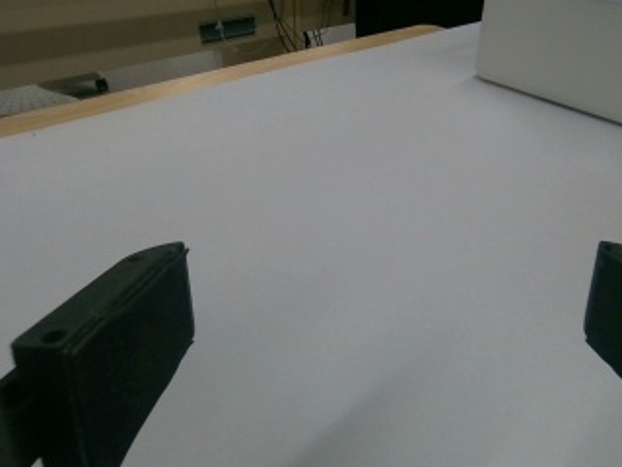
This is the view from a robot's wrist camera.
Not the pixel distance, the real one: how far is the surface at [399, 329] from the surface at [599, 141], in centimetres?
~26.4 centimetres

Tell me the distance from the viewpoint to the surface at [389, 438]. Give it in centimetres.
The camera is 14.5 centimetres from the surface at [389, 438].

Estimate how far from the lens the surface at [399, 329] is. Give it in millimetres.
The surface at [399, 329] sits about 183 millimetres away.

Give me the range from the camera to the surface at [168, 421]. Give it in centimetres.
15.3 centimetres, roughly.

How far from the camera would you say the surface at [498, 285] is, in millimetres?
202 millimetres or so.

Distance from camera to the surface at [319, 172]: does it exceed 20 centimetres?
Yes.

